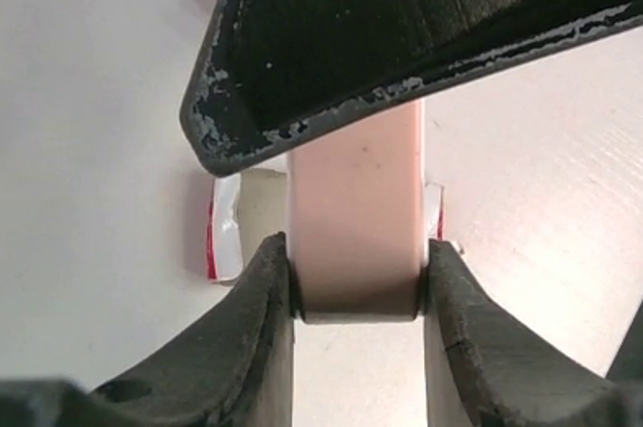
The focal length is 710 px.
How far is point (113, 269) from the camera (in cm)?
21.9
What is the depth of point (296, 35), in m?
0.105
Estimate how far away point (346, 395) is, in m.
0.227
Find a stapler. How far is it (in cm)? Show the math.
Location: (359, 209)
Opposite edges: (289, 214), (422, 211)
Apparent size = sqrt((422 - 289)^2 + (214 - 211)^2) = 133 px
Actual size: about 2.2 cm
Distance from the camera = focal length * actual size / apparent size = 710 * 2.2 / 133 = 11.7 cm
